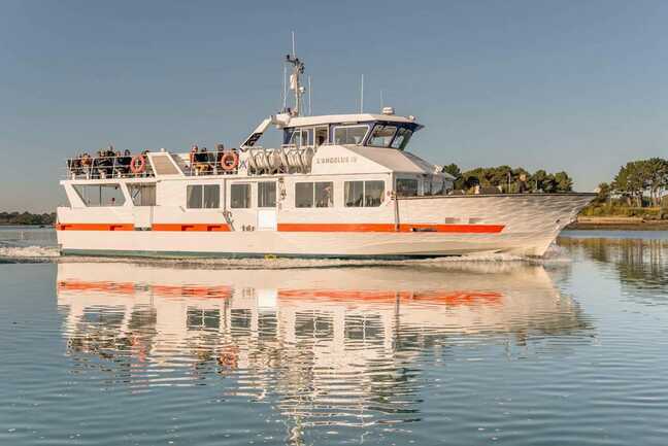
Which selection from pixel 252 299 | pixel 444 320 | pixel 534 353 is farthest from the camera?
pixel 252 299

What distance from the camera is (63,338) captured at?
13953 millimetres

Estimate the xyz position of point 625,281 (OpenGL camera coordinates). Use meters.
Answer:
(10.56, -2.13, -25.95)

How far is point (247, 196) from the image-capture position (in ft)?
120

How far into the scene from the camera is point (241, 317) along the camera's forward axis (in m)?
16.8

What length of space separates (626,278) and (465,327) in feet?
48.3

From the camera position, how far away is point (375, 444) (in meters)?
7.64

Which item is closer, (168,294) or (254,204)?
(168,294)

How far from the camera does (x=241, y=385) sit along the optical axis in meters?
10.0

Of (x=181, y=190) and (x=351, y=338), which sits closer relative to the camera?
(x=351, y=338)

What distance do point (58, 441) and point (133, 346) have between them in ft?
17.3

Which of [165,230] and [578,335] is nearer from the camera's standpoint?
[578,335]

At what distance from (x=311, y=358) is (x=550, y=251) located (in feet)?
121

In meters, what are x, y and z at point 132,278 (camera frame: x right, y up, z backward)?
(-7.89, -2.18, -28.02)

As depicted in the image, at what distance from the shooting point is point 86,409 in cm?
890

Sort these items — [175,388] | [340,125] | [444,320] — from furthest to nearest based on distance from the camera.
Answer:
[340,125]
[444,320]
[175,388]

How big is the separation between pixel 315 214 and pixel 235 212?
475cm

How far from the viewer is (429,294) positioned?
70.3 ft

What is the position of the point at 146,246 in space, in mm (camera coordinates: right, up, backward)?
(-10231, -1297, -39125)

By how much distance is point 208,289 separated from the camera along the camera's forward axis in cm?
2322

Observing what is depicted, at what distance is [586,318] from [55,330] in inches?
465

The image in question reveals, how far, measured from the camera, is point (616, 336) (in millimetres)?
14133

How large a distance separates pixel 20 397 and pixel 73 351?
10.0ft
